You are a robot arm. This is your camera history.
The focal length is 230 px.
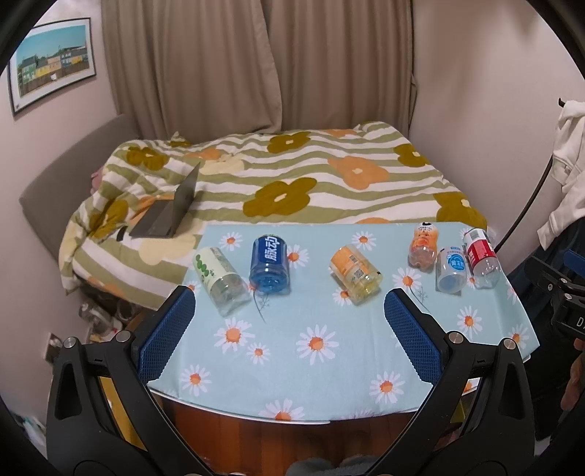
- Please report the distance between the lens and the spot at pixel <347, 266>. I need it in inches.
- 14.0 in from the camera.
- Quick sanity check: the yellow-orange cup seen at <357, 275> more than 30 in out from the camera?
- no
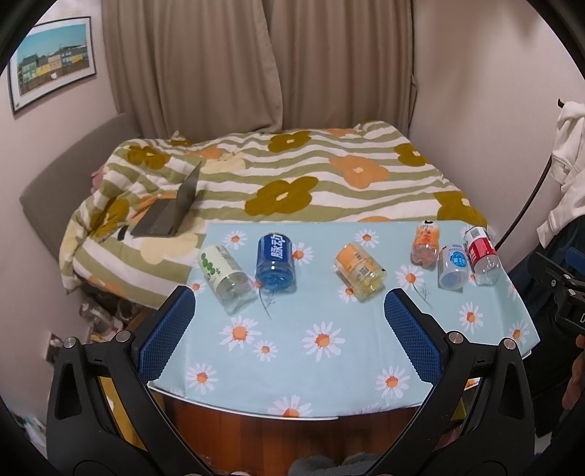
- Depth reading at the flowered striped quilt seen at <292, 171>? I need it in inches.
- Maybe 40.0 in.
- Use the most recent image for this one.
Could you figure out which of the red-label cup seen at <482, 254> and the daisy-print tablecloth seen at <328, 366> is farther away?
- I think the red-label cup.
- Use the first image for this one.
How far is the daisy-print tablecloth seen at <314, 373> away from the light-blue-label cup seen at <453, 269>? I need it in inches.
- Roughly 11.4 in in a straight line.
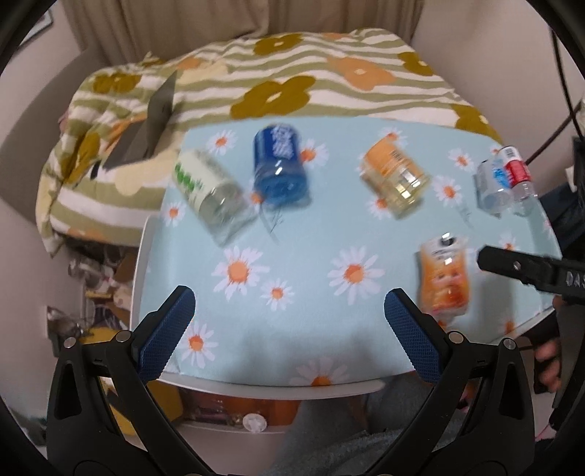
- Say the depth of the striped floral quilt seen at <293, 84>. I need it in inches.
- The camera is 27.0 in from the striped floral quilt seen at <293, 84>.
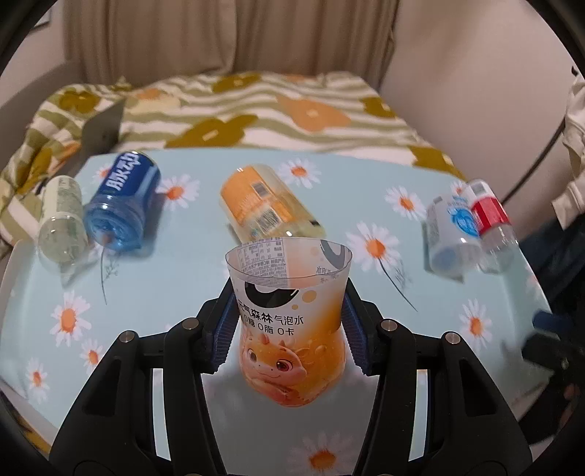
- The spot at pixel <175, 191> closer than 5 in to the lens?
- no
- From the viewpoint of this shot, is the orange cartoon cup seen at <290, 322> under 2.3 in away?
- no
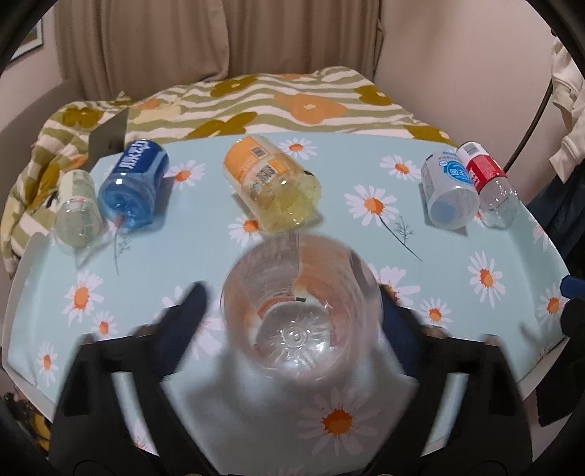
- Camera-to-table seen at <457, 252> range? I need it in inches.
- 7.5 in.
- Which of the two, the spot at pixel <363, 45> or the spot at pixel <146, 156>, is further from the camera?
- The spot at pixel <363, 45>, by depth.
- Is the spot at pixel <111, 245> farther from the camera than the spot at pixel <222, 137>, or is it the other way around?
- the spot at pixel <222, 137>
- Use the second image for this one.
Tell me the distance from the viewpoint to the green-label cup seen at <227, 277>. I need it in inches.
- It's 13.6 in away.
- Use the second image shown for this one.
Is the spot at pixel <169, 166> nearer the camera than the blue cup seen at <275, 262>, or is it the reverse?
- The blue cup seen at <275, 262> is closer to the camera.
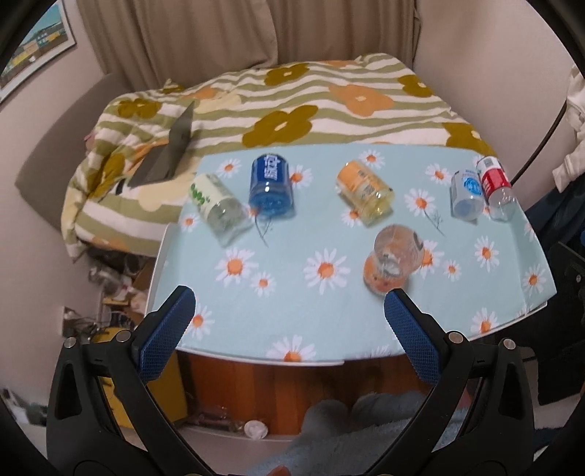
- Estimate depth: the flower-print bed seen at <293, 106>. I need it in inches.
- Roughly 33.6 in from the viewpoint.
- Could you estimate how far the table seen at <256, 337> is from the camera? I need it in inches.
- About 10.5 in.
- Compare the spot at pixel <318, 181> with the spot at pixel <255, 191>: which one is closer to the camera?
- It's the spot at pixel <255, 191>.
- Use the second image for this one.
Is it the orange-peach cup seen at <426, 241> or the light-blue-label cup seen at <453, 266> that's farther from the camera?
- The orange-peach cup.
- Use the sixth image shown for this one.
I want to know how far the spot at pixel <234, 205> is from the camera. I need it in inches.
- I'd say 13.2 in.
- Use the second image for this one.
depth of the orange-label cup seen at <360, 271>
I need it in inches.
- Around 13.6 in.
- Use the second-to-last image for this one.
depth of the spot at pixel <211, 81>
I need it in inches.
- 43.2 in from the camera.
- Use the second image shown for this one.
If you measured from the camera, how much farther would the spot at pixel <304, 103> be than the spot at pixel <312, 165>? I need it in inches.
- Approximately 16.8 in.
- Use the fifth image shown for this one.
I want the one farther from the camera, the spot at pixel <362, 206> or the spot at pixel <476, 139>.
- Farther: the spot at pixel <476, 139>
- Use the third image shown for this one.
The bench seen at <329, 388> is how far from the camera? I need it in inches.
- That's 7.1 in.
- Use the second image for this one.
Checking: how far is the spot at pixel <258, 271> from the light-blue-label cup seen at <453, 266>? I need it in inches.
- Close to 13.8 in.
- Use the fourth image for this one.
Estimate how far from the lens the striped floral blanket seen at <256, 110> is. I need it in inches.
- Approximately 27.7 in.
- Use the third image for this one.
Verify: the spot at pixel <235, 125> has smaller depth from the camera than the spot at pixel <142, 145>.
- yes
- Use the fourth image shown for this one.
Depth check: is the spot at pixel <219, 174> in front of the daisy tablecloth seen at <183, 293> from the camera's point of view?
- no
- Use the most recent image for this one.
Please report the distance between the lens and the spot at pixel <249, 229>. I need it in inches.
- Approximately 14.2 in.
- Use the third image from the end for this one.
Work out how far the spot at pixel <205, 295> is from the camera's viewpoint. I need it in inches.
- Roughly 6.7 in.
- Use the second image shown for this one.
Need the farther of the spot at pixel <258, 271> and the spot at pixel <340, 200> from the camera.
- The spot at pixel <340, 200> is the more distant one.
